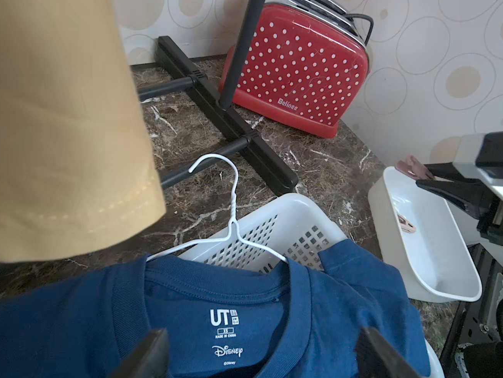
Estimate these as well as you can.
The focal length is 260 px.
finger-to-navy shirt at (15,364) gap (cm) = 15.7
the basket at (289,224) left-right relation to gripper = right
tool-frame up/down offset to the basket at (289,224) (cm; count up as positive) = -10.3
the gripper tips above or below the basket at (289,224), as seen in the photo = below
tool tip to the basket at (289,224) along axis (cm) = 23.6
